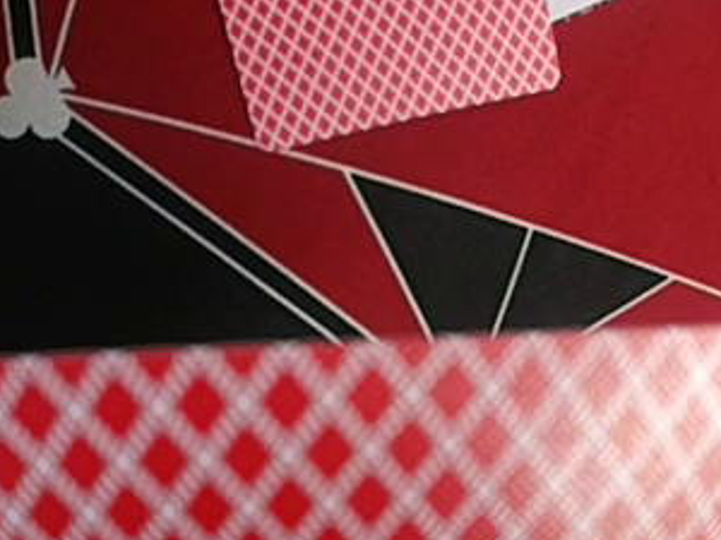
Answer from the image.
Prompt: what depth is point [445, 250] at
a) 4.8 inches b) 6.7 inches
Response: b) 6.7 inches

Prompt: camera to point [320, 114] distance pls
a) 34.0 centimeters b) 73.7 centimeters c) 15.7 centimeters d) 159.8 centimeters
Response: c) 15.7 centimeters

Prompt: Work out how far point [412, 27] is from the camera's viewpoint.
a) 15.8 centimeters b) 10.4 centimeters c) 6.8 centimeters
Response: a) 15.8 centimeters

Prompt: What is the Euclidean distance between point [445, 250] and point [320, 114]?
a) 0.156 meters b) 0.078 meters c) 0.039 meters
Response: c) 0.039 meters

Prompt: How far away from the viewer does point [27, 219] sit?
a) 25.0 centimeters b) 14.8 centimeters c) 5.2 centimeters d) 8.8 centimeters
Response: b) 14.8 centimeters

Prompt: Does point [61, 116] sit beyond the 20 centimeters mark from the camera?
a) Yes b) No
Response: b) No

